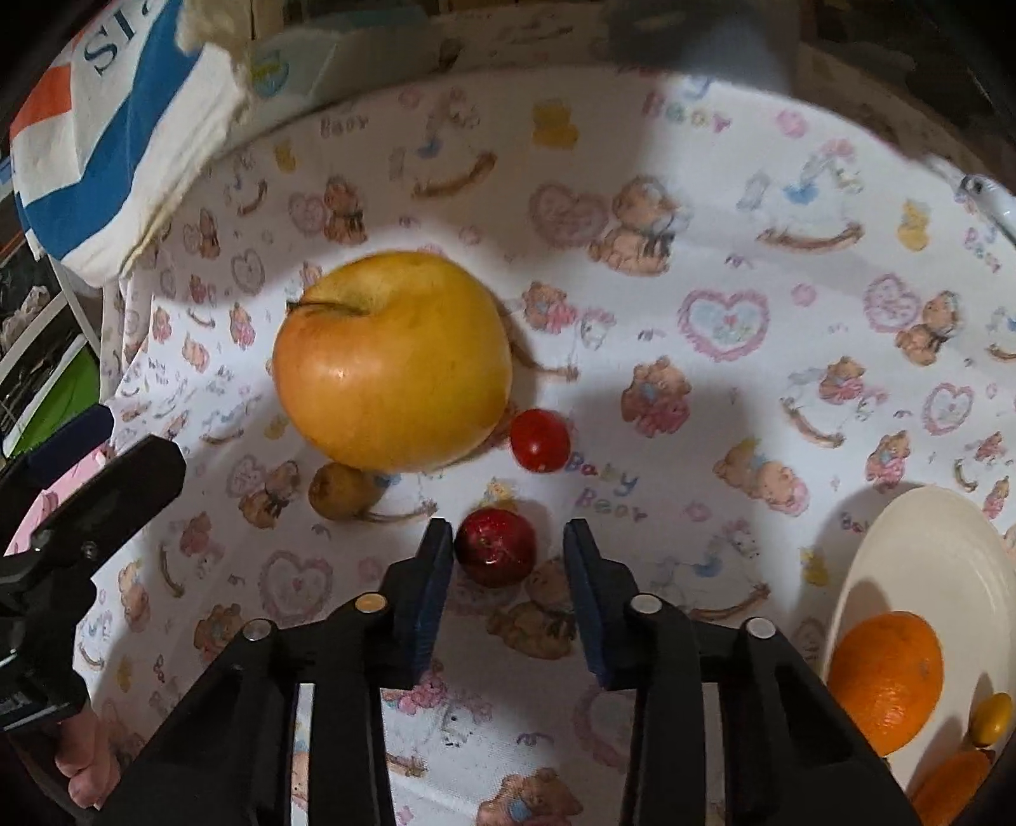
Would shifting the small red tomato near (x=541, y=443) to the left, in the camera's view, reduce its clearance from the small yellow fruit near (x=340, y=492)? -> Yes
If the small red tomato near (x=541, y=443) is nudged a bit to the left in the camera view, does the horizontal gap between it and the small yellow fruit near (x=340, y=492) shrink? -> Yes
